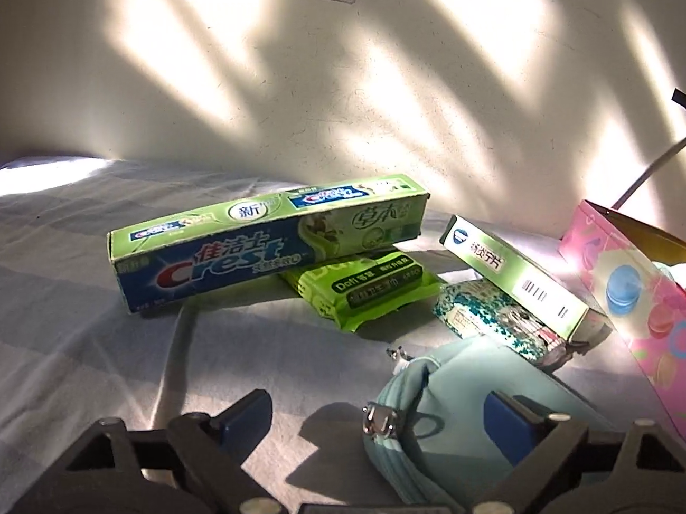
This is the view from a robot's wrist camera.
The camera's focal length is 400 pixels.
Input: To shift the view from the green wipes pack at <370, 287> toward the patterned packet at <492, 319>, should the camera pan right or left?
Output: right
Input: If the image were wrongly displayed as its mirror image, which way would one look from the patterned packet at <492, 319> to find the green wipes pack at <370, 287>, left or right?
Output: right
